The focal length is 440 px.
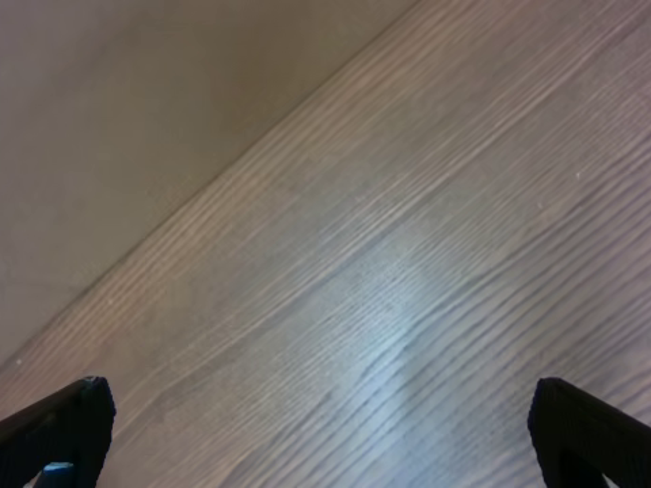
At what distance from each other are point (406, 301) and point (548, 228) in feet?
0.448

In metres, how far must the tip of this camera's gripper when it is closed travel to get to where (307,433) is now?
0.332

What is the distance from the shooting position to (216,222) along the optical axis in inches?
18.52

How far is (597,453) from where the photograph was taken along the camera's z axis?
0.074 metres

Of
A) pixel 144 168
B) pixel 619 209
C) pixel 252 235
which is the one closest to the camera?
pixel 619 209

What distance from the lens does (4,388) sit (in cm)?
50.1

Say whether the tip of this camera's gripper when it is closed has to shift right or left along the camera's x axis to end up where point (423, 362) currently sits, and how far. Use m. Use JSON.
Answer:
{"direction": "right", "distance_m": 0.088}

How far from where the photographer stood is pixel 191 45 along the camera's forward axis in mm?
337

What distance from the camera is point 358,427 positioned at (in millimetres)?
387

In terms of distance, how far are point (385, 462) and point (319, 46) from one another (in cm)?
38.5

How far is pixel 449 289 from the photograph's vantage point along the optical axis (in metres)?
0.391

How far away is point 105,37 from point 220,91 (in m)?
0.114

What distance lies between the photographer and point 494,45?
0.429 metres

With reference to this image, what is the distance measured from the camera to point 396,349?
0.392m

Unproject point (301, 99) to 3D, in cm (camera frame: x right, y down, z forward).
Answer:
(-2.5, -15.4, 46.9)

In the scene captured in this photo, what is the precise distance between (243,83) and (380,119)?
0.458 feet

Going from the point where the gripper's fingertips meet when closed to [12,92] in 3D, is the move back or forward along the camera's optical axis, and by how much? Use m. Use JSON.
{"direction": "forward", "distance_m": 0.185}

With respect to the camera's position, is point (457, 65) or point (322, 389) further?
point (457, 65)

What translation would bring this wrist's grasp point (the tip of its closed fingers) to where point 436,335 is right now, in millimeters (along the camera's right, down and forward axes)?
(99, 45, 291)

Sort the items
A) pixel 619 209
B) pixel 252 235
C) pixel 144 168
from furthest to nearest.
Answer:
pixel 252 235
pixel 144 168
pixel 619 209

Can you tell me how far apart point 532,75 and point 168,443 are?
1.636 feet

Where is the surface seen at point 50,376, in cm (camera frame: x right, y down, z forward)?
(-31.1, 15.0, 48.8)

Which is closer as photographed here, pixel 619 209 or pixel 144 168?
pixel 619 209

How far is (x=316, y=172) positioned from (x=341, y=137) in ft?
0.145

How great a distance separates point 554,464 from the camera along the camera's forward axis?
3.43 inches

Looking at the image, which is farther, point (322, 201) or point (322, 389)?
point (322, 201)

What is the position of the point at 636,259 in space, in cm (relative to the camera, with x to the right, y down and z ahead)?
(25.0, 1.2, 35.7)
